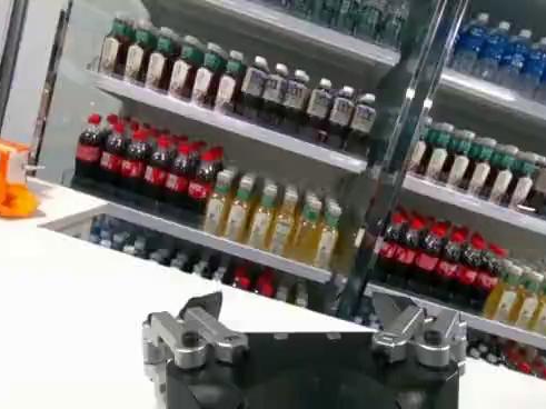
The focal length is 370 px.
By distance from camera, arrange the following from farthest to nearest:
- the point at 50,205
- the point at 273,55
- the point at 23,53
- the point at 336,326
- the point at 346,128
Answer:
the point at 23,53 → the point at 273,55 → the point at 346,128 → the point at 50,205 → the point at 336,326

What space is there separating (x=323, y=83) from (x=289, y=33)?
20.9 centimetres

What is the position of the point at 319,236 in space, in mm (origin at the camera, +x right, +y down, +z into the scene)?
(149, 101, 1168)

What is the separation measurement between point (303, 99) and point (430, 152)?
44.7 centimetres

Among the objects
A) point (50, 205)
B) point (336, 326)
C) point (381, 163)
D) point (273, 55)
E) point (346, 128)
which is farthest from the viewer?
point (273, 55)

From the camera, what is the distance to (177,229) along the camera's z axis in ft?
3.700

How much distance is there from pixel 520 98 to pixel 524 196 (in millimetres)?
313

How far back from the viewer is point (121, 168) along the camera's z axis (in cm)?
112.9

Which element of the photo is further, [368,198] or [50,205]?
[368,198]

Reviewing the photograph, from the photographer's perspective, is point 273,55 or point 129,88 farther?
point 273,55

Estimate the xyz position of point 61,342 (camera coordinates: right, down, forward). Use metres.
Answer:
(-0.210, 0.137, 0.362)

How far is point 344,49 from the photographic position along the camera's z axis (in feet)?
3.810

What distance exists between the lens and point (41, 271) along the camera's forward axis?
0.481 meters

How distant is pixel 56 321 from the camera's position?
392 mm

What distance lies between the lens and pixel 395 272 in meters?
1.193

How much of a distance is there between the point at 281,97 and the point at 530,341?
113.0 cm

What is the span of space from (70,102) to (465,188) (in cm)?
150.3

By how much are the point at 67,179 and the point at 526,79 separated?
5.024ft

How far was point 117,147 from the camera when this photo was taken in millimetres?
1125

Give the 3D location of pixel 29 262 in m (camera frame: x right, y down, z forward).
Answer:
(-0.327, 0.078, 0.493)

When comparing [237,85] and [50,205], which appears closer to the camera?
[50,205]

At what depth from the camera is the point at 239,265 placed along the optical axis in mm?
1295

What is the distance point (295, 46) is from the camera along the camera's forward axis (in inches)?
51.21
